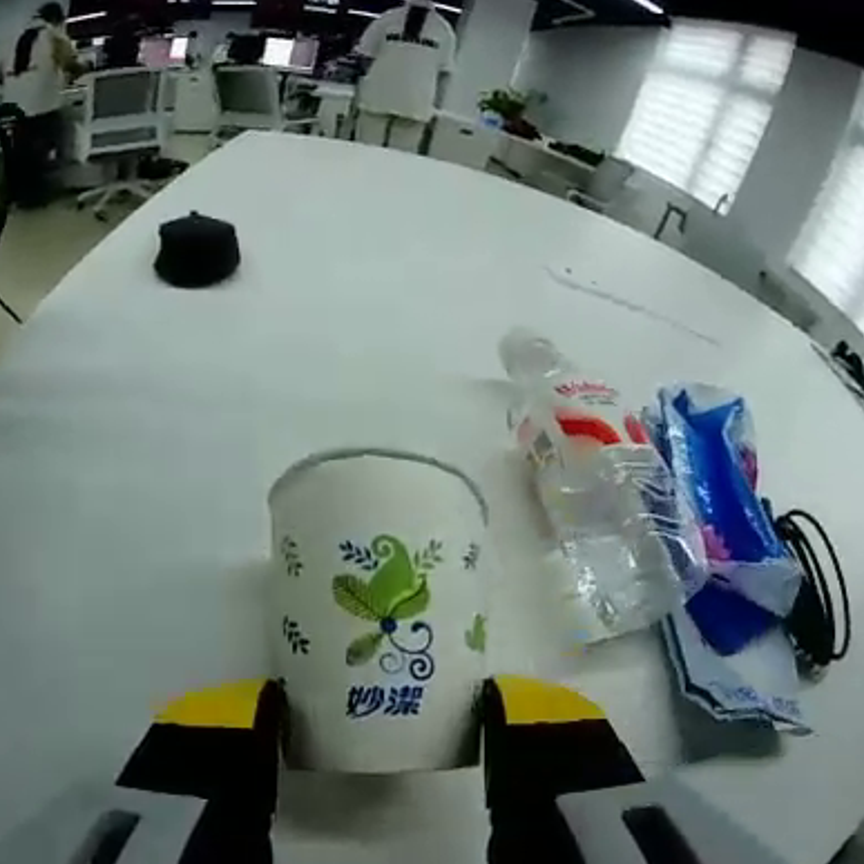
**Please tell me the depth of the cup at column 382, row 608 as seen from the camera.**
Estimated at 10.1 cm.

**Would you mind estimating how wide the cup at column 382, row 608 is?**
Around 5.5 cm across.

